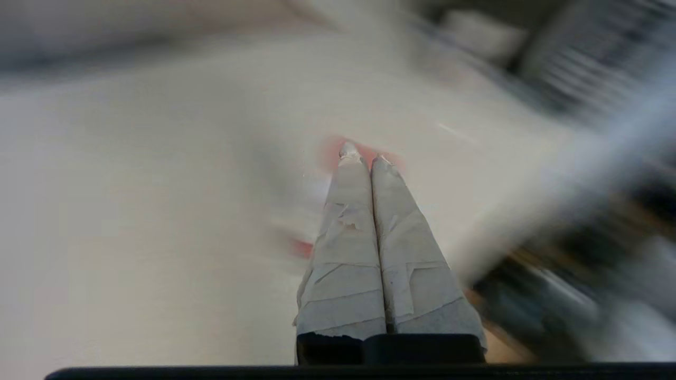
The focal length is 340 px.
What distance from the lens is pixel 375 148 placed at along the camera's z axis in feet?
1.847

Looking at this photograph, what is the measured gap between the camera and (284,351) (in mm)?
358

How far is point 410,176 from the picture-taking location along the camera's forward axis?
553mm
